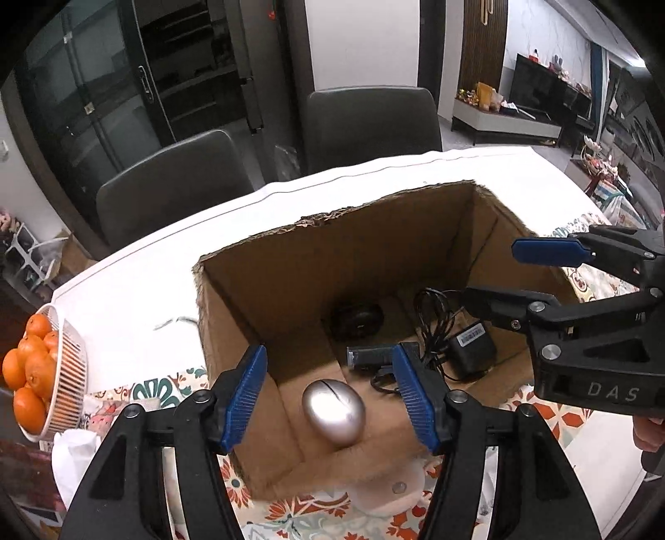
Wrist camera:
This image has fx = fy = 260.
Query: How far is pixel <452, 366> away from pixel <412, 117>? Report lengths in millimetres. Reply in plain English.
Result: The direct distance between pixel <452, 366> and pixel <412, 117> works out to 639 millimeters.
Query: How far does the camera sit from pixel <452, 366>? Report lengths in millimetres. Reply in plain English.
Result: Pixel <452, 366> lies at roughly 225 millimeters from the camera.
Query: How far from pixel <190, 106> is pixel <287, 293>? Report lengths in millimetres. Reply in plain English.
Result: The vector from pixel <287, 293> to pixel <190, 106> has a length of 3115 millimeters.
Query: Note to self: check how much farther pixel <405, 154> is from the camera than pixel <287, 293>. Report lengths in millimetres. Reply in plain English.
Result: Along the viewing axis, pixel <405, 154> lies beyond pixel <287, 293> by 406 millimeters.
Query: Tell me how far into the scene pixel <412, 117> sits, measured from the camera. Report lengths in millimetres. Reply in plain English.
Result: In this image, the depth of pixel <412, 117> is roughly 564 millimeters.
Query: Is the camera closer to pixel <305, 245> than to pixel <403, 248>?
Result: Yes
Query: From this vantage point, how far off is pixel <190, 106>? Report lengths in millimetres. Reply in plain English.
Result: Relative to the camera, pixel <190, 106> sits at a depth of 2052 millimeters.
